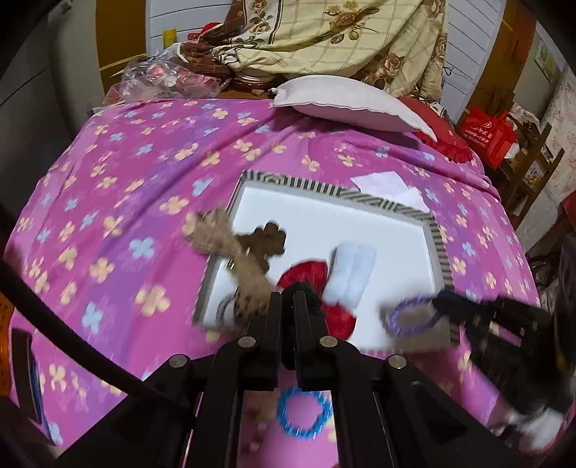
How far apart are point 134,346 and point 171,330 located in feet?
0.179

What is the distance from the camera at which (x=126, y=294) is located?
0.725 feet

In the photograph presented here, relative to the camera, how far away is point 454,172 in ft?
1.567

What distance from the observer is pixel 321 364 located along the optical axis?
0.071m

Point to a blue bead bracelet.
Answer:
(304, 412)

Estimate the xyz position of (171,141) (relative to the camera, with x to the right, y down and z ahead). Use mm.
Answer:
(-252, -216, 394)

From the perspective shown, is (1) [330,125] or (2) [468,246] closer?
(2) [468,246]

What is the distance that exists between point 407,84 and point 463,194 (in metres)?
0.590

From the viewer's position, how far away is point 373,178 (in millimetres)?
410

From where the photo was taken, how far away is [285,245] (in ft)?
0.959

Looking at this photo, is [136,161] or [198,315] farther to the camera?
[136,161]

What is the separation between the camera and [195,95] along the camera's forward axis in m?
0.561

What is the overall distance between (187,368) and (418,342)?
0.954 ft

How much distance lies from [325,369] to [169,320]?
0.712 feet

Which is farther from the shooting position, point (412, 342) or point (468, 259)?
point (468, 259)

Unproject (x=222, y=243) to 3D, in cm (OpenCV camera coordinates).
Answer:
(-7.0, 0.2, 22.8)

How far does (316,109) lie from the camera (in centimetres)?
40.5

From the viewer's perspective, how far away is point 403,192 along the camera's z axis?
395 millimetres
